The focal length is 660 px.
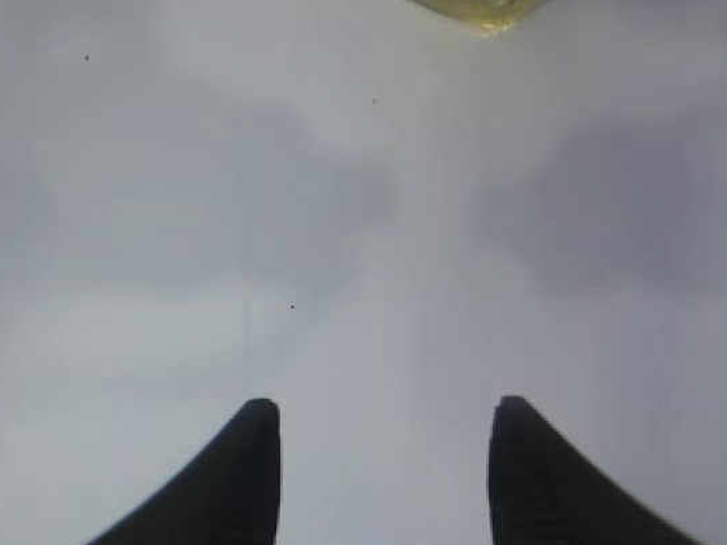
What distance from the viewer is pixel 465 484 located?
25.3 cm

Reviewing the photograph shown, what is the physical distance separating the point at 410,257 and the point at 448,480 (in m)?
0.09

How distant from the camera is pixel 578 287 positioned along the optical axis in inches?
9.81

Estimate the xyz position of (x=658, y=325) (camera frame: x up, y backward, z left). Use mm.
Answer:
(-20, -250, -111)

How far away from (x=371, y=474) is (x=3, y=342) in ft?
0.47

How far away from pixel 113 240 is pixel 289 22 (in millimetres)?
102

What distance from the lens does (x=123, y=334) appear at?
0.25 m

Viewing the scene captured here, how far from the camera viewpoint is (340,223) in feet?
0.81

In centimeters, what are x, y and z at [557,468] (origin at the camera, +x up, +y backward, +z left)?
(-2.7, -9.2, -2.7)

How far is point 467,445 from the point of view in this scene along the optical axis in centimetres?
25.2

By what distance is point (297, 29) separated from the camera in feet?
0.80

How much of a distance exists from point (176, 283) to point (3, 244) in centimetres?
6.3

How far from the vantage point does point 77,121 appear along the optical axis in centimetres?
24.3

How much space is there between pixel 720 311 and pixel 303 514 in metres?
0.17

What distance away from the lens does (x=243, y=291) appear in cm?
24.8

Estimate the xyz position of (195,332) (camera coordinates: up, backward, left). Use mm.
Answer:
(-22, -248, 62)

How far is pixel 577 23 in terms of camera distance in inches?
9.57

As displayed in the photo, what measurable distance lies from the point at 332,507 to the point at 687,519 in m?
0.14
